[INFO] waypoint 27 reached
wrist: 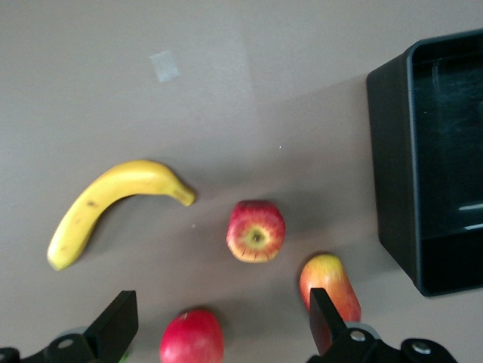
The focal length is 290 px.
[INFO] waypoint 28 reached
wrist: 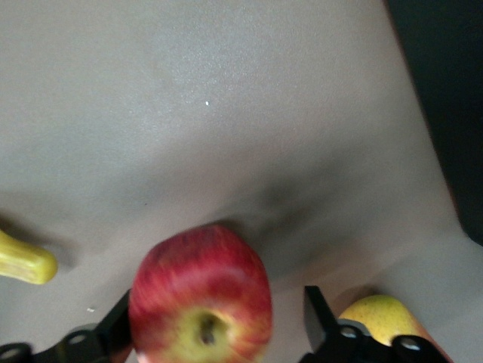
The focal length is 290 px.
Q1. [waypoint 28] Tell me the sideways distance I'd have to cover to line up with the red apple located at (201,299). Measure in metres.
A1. The lateral move that lines the hand up with the red apple located at (201,299) is 0.007 metres left.

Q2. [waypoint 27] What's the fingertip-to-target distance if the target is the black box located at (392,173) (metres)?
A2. The straight-line distance between the gripper tips and the black box located at (392,173) is 0.233 metres.

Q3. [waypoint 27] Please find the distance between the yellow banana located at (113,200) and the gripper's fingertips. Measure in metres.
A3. The gap from the gripper tips to the yellow banana located at (113,200) is around 0.215 metres.

